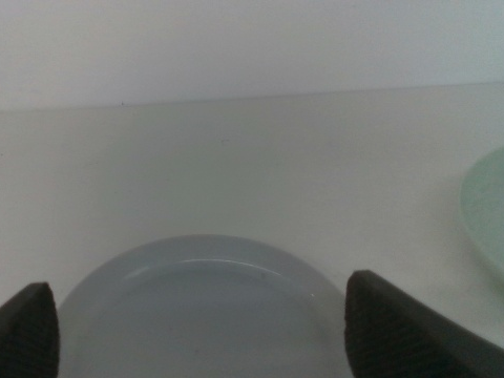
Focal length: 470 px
Relative to the TCP, is the green bowl at (495, 182) off to the right? (Y/N) -> Y.
How far is the green bowl at (495, 182) in front of your fingers, counting only the gripper's forward direction? Measure in centimeters. -> ~30.1 centimetres.
